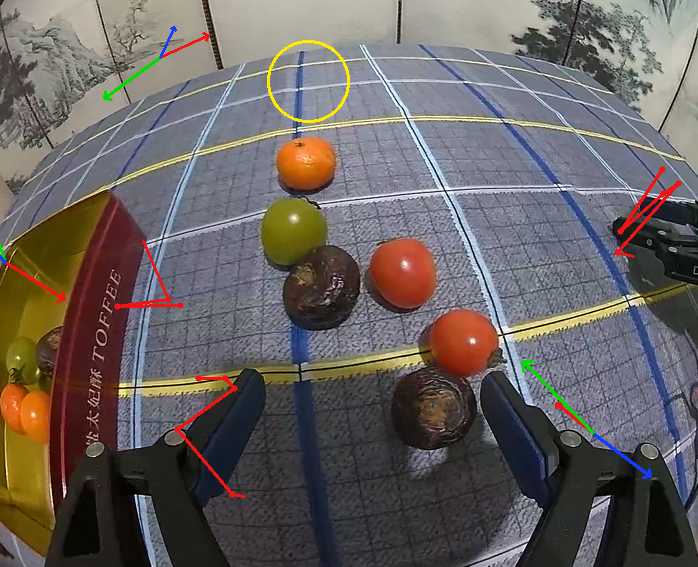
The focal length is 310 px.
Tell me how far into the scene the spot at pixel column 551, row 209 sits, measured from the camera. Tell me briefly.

I'd say 18.9 cm.

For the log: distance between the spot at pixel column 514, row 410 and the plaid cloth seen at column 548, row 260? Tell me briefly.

roughly 12.7 cm

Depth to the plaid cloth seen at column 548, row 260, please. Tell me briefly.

The depth is 16.6 cm.

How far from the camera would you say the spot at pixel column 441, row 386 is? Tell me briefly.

It's about 11.2 cm away.

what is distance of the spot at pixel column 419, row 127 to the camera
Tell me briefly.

25.1 cm, roughly.

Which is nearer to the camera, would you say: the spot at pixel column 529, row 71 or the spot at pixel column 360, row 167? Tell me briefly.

Going with the spot at pixel column 360, row 167.

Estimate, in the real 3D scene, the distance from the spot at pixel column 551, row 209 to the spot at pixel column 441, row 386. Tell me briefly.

Somewhere around 16.7 cm.

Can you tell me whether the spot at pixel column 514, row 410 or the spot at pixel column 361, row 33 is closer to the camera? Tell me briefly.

The nearer one is the spot at pixel column 514, row 410.

